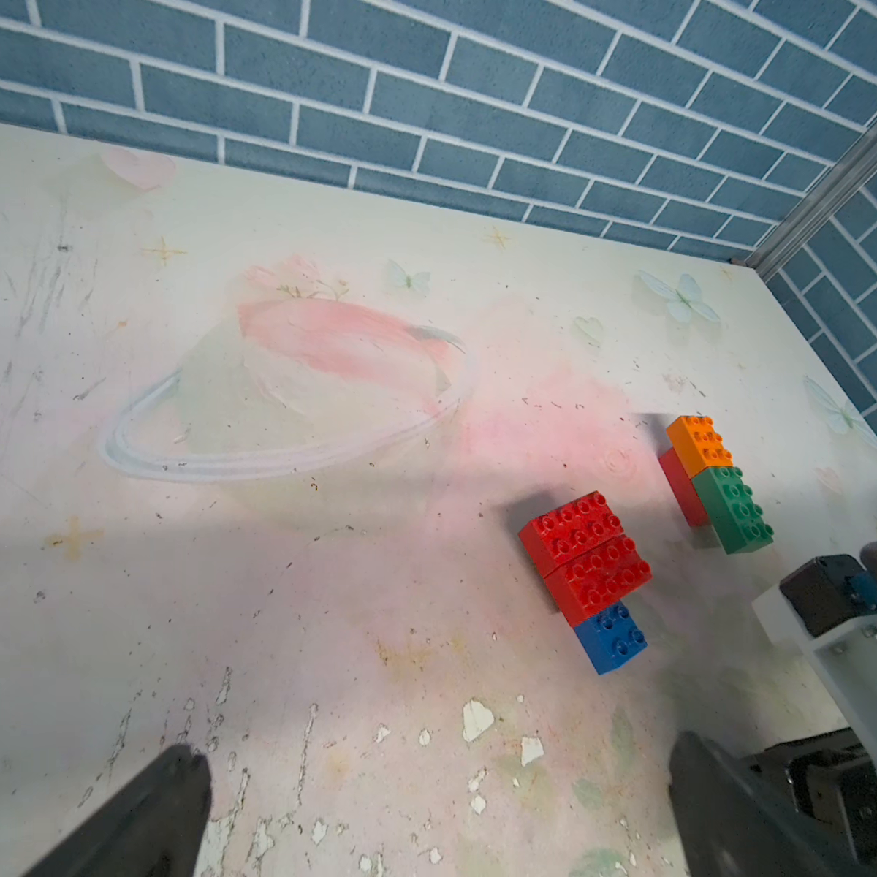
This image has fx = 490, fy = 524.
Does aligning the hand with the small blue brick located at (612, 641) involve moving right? Yes
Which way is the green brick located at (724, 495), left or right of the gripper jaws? Confirmed: right.
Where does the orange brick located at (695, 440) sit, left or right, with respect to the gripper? Right, judging by the image.
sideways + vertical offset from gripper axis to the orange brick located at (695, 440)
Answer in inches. The gripper should go 8.2 inches right and 2.8 inches down.
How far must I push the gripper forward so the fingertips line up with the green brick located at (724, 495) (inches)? 10.4 inches more.
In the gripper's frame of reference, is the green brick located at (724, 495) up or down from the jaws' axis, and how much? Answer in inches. For the arm to point straight at the green brick located at (724, 495), its up/down shift in gripper coordinates is 3.9 inches down.
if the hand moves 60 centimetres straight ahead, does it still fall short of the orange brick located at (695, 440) No
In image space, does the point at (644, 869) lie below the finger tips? Yes.
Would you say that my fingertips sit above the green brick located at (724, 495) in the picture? No.
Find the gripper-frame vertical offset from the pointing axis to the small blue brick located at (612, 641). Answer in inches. The gripper should go 5.3 inches down.
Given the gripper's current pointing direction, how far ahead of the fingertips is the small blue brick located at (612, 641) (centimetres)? Approx. 16.2 centimetres.
